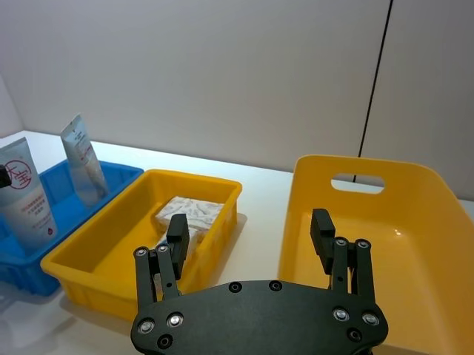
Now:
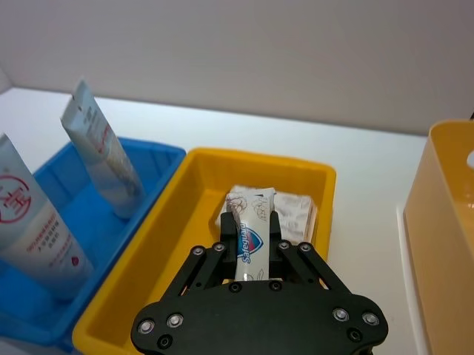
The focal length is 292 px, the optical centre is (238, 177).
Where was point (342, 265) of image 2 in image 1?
[243, 252]
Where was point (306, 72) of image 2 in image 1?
[242, 128]
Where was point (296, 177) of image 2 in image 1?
[217, 190]
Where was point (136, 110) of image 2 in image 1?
[118, 150]
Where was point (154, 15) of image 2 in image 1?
[139, 83]
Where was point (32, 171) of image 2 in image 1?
hidden
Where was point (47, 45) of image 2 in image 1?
[58, 99]
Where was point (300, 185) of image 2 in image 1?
[220, 196]
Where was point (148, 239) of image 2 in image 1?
[104, 219]
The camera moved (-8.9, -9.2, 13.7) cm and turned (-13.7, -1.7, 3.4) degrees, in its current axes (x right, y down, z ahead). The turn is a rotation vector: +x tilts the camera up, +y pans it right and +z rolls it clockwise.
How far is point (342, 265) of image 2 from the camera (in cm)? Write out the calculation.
Same point in image 1: (243, 252)
Lens distortion: small
With the camera's turn undone = (243, 252) rotated by (13.7, 1.7, -3.4) degrees = (254, 180)
Parallax in x = 254 - 342 = -88 px
Pixels from centre = 254 - 238 = 16 px
Depth = (focal length * move right - pixels from centre * move ahead) / parallax = (292 * (-8.9) - 16 * 13.7) / (-88) = (-2598.8 - 219.2) / (-88) = -2818 / (-88) = 32.0 cm
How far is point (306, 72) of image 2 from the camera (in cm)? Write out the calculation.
Same point in image 1: (242, 128)
Lens distortion: small
With the camera's turn undone = (242, 128) rotated by (13.7, 1.7, -3.4) degrees = (246, 51)
Parallax in x = 246 - 306 = -60 px
Pixels from centre = 246 - 238 = 8 px
Depth = (focal length * move right - pixels from centre * move ahead) / parallax = (292 * (-8.9) - 8 * 13.7) / (-60) = (-2598.8 - 109.6) / (-60) = -2708.4 / (-60) = 45.1 cm
